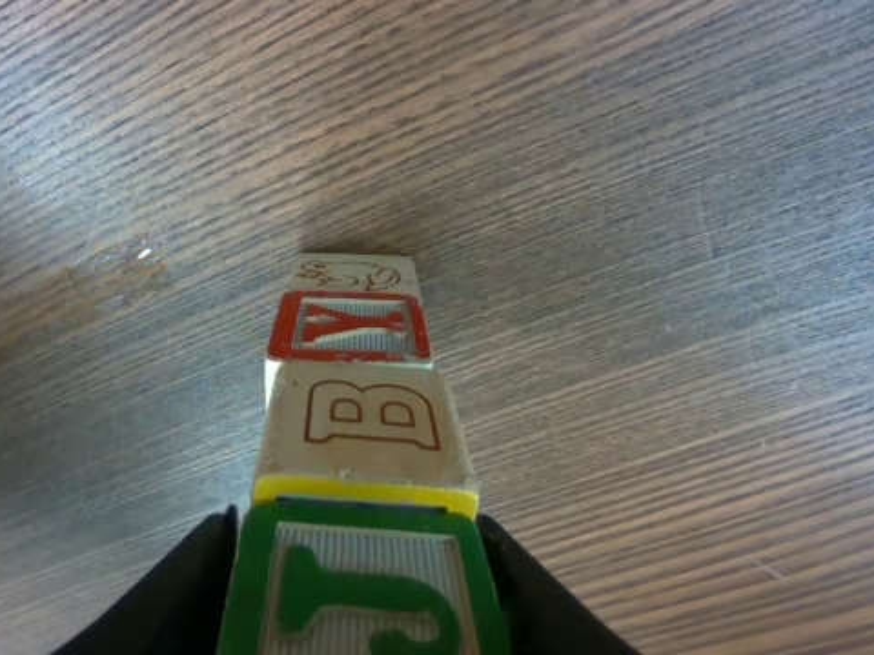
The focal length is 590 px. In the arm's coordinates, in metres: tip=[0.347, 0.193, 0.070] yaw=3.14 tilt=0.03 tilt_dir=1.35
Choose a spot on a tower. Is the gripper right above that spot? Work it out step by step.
Tower: pixel (348, 428)
Spot straight below the gripper: (354, 324)
Gap right in the picture ≈ 0.000 m
Gap up in the picture ≈ 0.023 m (measured parallel to the ground, though from here the point appears below the landing spot)
Picture right, in the arm's axes = (cos(yaw), sin(yaw)) = (cos(3.14), sin(3.14)) = (-1.000, 0.002)
Picture up, in the arm's axes = (-sin(yaw), cos(yaw)) = (-0.002, -1.000)
Move = gap right × picture right + gap up × picture up = 0.000 × (-1.000, 0.002) + 0.023 × (-0.002, -1.000) = (0.000, -0.023) m
Target = tip + move = (0.347, 0.193) + (0.000, -0.023) = (0.347, 0.170) m
Distance to move = √(0.000² + (-0.023)²) = 0.023 m
Lined up (within 0.02 m)? 0.023 ≥ 0.02, so no
